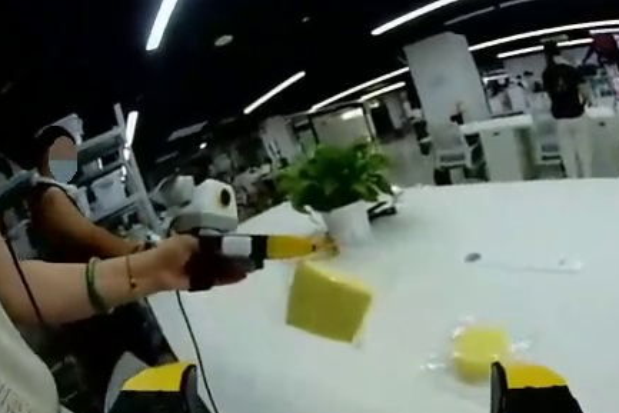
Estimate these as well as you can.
Sweeping your gaze down the frame from its upper edge, which would you notice first, the potted plant or the square yellow block at 329,303?
=> the potted plant
Would the round yellow block at 478,346 need a longer hook than the potted plant to pull it in to the camera?
=> no
If this photo were flipped left-to-right, would the round yellow block at 478,346 be to the right or left of the potted plant?
=> left
Suppose a tracker confused the two and placed the round yellow block at 478,346 at the potted plant's location. In the image, is its error toward the right or left?
=> left
